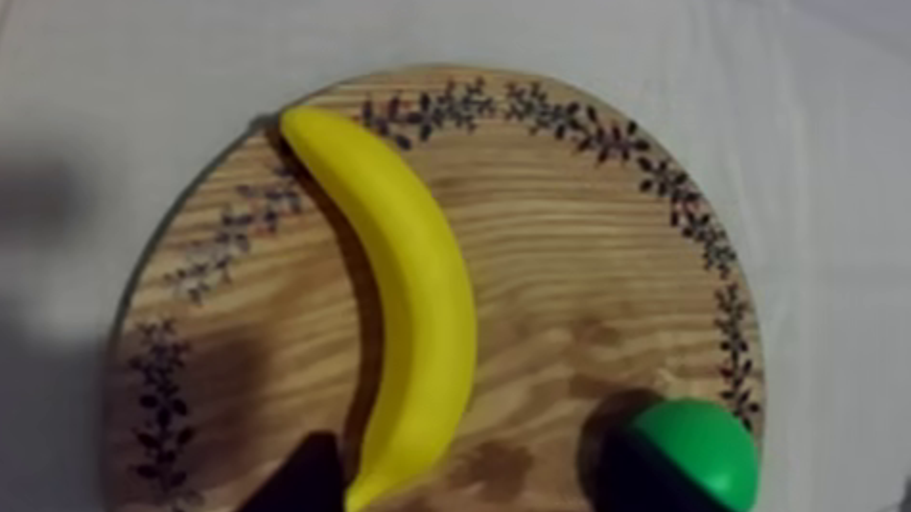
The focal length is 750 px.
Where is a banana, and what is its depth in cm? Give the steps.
Position in the image: (371, 183)
Endpoints: (363, 129), (421, 473)
Size in the image = sqrt((421 - 363)**2 + (473 - 129)**2) = 349 px
Physical size ~ 13.2 cm
Distance from the camera = focal length * physical size / size in the image = 750 * 13.2 / 349 = 28.4 cm
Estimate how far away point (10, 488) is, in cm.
23.9
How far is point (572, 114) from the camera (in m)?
0.332
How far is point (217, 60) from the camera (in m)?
0.276
